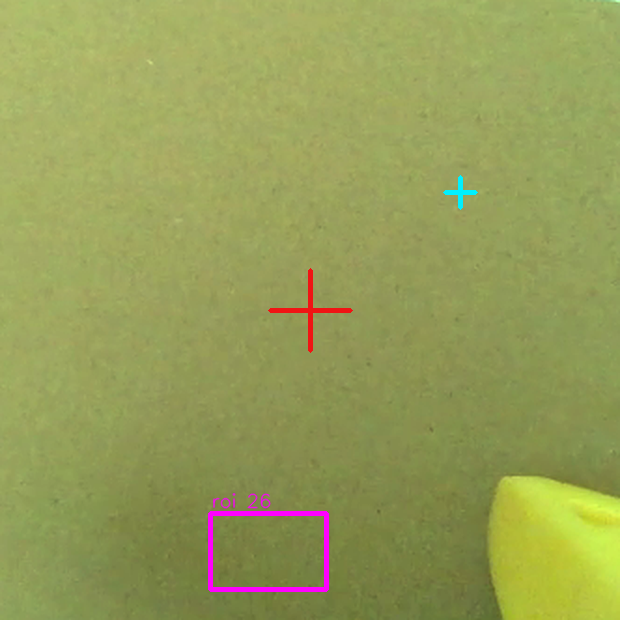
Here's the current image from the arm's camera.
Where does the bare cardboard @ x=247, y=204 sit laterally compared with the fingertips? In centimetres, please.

right by 0.3

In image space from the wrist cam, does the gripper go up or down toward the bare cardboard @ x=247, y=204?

up

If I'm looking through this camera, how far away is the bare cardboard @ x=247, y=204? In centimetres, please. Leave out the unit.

11.9

